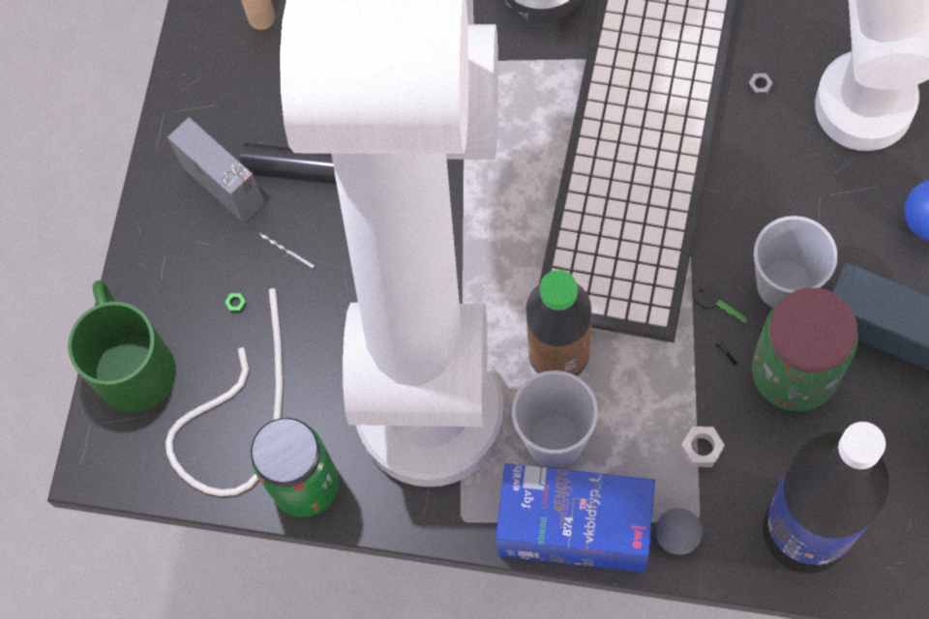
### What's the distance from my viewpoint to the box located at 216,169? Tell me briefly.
That's 1.57 meters.

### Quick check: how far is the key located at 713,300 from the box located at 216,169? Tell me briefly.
It's about 0.47 meters.

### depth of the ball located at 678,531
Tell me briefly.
1.47 meters or so.

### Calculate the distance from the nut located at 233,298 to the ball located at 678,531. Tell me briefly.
Roughly 0.46 meters in a straight line.

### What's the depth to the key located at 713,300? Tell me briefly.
Looks like 1.58 meters.

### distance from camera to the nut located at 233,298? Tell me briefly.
The nut located at 233,298 sits about 1.60 meters away.

